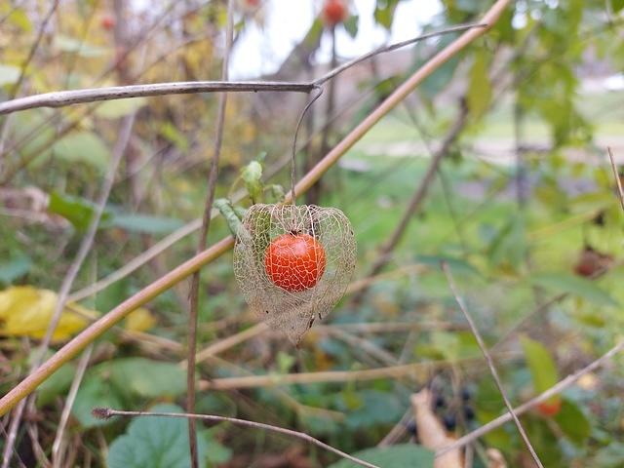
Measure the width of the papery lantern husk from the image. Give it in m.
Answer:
My estimate is 0.043 meters.
